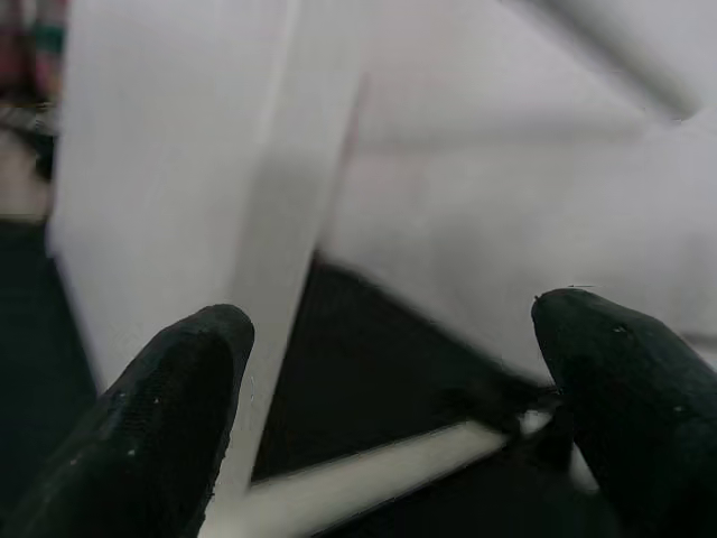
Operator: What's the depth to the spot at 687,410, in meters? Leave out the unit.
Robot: 0.060
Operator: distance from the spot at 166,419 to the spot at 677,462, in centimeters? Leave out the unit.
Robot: 7.0
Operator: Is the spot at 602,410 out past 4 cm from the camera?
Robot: yes
